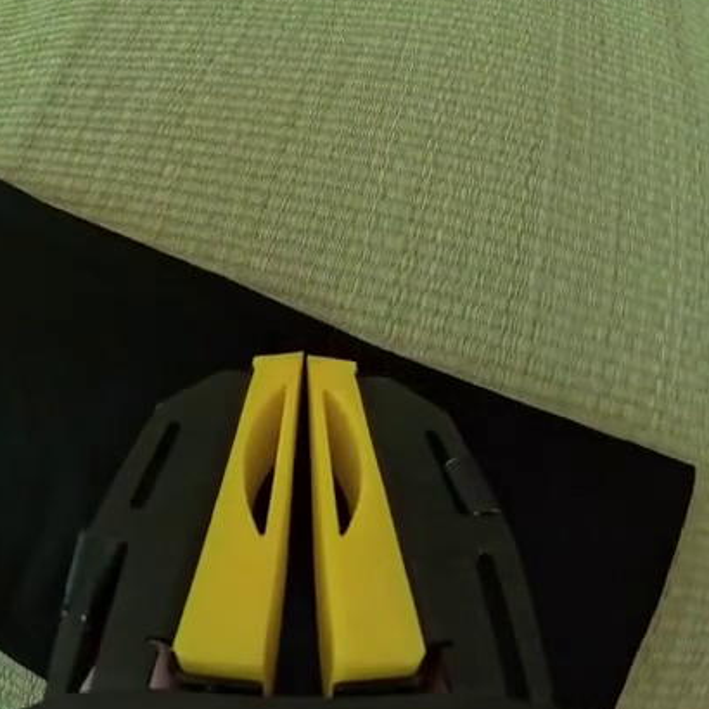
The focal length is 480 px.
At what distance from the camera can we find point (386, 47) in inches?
9.87

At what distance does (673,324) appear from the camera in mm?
222

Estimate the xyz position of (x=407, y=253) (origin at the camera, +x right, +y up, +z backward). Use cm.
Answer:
(2.6, 4.8, -23.0)

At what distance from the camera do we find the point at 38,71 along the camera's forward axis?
25.7cm

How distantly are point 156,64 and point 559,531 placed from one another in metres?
0.336

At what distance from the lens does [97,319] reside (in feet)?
0.719

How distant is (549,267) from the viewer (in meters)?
0.227

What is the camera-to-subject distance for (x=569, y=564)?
0.195 metres

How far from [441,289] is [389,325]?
0.099 feet

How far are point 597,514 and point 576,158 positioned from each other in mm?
180

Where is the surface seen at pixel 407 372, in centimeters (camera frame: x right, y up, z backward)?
(2.3, -0.8, -21.3)

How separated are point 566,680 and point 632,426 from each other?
0.403 feet

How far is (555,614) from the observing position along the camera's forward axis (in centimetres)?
19.0

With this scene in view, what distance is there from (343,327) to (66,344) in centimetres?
13.9

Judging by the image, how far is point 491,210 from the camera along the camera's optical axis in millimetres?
232

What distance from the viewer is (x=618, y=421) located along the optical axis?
0.703 ft

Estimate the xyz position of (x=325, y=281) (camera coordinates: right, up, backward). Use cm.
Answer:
(-1.3, 3.5, -22.8)

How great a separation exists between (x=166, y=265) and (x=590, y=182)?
22.3 centimetres
